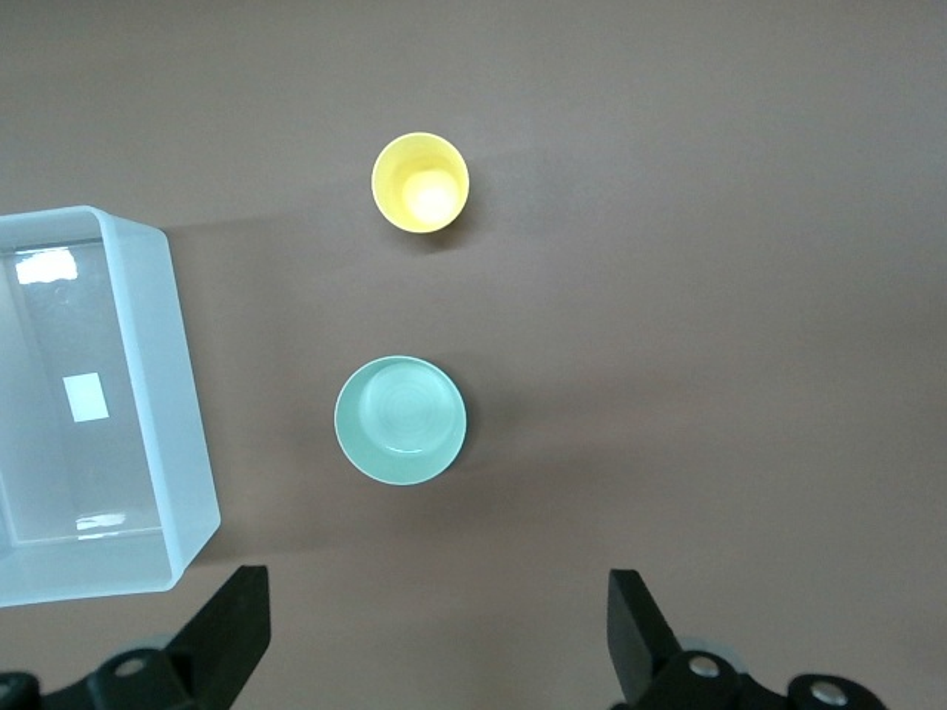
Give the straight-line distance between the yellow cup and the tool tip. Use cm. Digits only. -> 42.4
